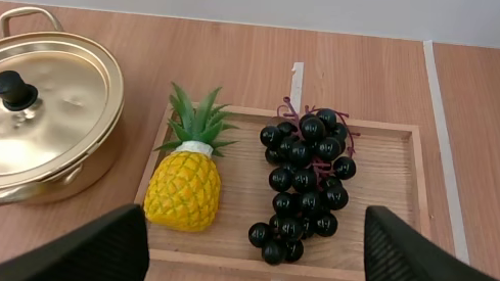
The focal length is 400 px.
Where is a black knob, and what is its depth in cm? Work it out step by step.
Position in the image: (18, 95)
Edges: (3, 100), (23, 81)
Size in the image = sqrt((23 - 3)^2 + (100 - 81)^2) = 28 px
Actual size ≈ 2.2 cm
Distance from the camera = focal length * actual size / size in the image = 400 * 2.2 / 28 = 31.4 cm
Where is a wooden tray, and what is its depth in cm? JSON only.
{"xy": [390, 180], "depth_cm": 38.9}
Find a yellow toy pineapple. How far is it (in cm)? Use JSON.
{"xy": [182, 195], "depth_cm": 30.9}
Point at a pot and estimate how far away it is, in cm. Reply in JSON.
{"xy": [46, 88], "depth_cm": 34.8}
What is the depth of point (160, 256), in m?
0.32
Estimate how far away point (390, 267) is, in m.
0.09
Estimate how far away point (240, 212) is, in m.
0.36
